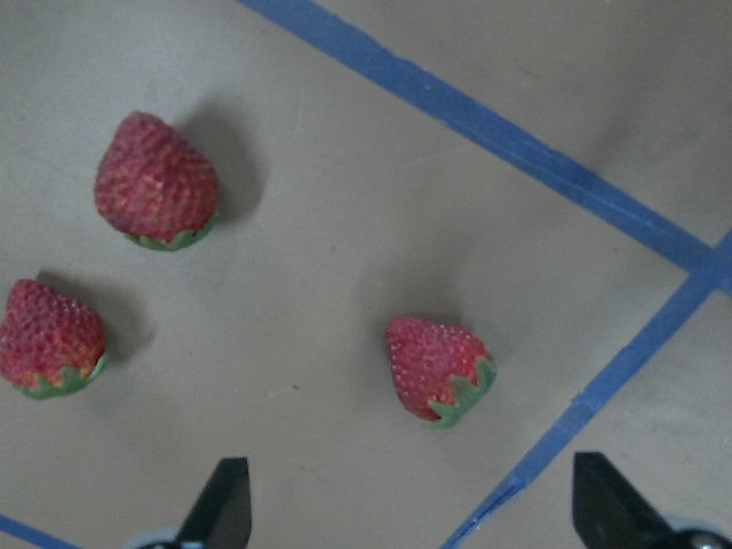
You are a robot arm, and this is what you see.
The distance separating the strawberries near 437,368 from the fingertips is 31 mm.
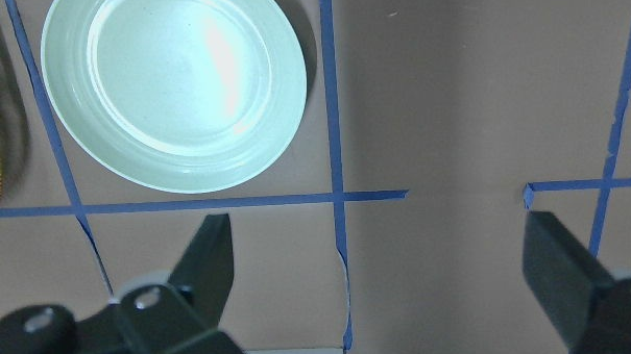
The distance separating the plate near 172,65 from the fingertips is 273 mm.
